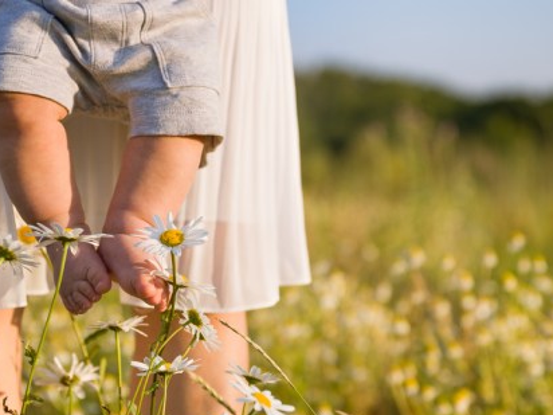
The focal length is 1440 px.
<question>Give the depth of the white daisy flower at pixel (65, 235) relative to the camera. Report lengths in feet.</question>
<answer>3.6</answer>
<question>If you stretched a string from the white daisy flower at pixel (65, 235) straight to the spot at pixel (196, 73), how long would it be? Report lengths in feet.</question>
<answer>0.8</answer>
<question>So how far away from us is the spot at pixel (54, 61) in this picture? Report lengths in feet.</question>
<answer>4.1</answer>
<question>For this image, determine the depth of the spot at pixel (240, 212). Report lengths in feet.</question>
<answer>4.6</answer>
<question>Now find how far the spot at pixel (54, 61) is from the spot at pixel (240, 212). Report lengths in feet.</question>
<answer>0.9</answer>
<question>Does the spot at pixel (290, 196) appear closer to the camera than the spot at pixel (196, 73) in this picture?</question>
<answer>no</answer>
